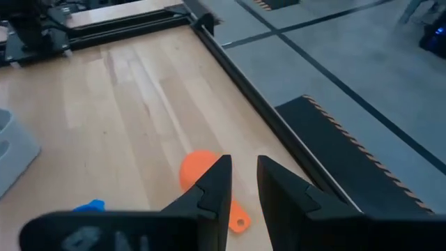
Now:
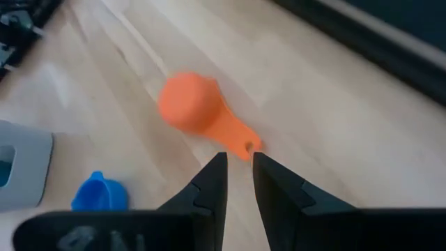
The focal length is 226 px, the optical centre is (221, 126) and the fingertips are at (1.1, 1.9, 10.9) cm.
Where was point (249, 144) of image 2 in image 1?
[241, 221]
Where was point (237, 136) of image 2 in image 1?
[234, 212]
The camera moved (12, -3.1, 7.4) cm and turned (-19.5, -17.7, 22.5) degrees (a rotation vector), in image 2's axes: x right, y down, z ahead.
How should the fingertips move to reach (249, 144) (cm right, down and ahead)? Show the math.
Same point in image 1: (241, 221)
Lens distortion: small
Corrected for the turn = (241, 221) rotated by (19.5, 17.7, -22.5) degrees = (332, 116)
Disparity in x = 332 - 249 = 83 px
Pixels from centre = 332 - 221 = 111 px
Depth = (focal length * move right - pixels from centre * move ahead) / disparity = (226 * 12 - 111 * 7.4) / 83 = (2712 - 821.4) / 83 = 1890.6 / 83 = 22.8 cm
Right of the camera = (x - centre x) * depth / focal length = (249 - 221) * 22.8 / 226 = 2.8 cm
Down from the camera = (y - centre y) * depth / focal length = (144 - 126) * 22.8 / 226 = 1.8 cm
Offset = (right, down, depth) - fingertips = (2.8, 1.8, 22.8) - (1.1, 1.9, 10.9) = (1.7, -0.1, 11.9) cm
Is that point where the fingertips would close? no
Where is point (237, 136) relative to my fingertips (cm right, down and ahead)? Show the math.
Same point in image 1: (234, 212)
Lens distortion: small
Corrected for the turn = (234, 212) rotated by (19.5, 17.7, -22.5) degrees = (322, 111)
Disparity in x = 322 - 237 = 85 px
Pixels from centre = 322 - 221 = 101 px
Depth = (focal length * move right - pixels from centre * move ahead) / disparity = (226 * 12 - 101 * 7.4) / 85 = (2712 - 747.4) / 85 = 1964.6 / 85 = 23.1 cm
Right of the camera = (x - centre x) * depth / focal length = (237 - 221) * 23.1 / 226 = 1.6 cm
Down from the camera = (y - centre y) * depth / focal length = (136 - 126) * 23.1 / 226 = 1.0 cm
Offset = (right, down, depth) - fingertips = (1.6, 1.0, 23.1) - (1.1, 1.9, 10.9) = (0.5, -0.9, 12.2) cm
Is that point where the fingertips would close? no
